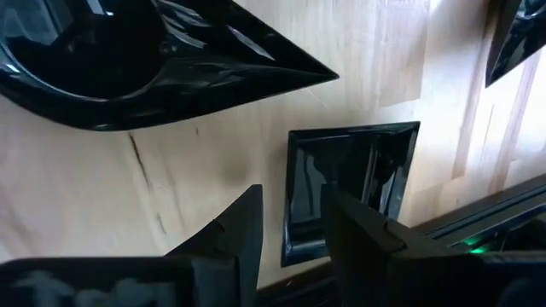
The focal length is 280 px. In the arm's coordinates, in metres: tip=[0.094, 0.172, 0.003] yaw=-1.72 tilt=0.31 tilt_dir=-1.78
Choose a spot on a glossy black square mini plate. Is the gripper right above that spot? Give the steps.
Glossy black square mini plate: pixel (355, 158)
Going straight down, the gripper lands at: (283, 179)
Offset right in the picture ≈ 0.035 m
Offset up in the picture ≈ 0.006 m
Picture right, in the arm's axes = (cos(yaw), sin(yaw)) = (cos(-1.72), sin(-1.72)) = (-0.149, -0.989)
Picture up, in the arm's axes = (-sin(yaw), cos(yaw)) = (0.989, -0.149)
Move = offset right × picture right + offset up × picture up = 0.035 × (-0.149, -0.989) + 0.006 × (0.989, -0.149) = (0.001, -0.036) m
New position = tip + move = (0.094, 0.172) + (0.001, -0.036) = (0.095, 0.136) m
Distance to move = √(0.001² + (-0.036)²) = 0.036 m
Lined up (within 0.02 m)? 0.036 ≥ 0.02, so no
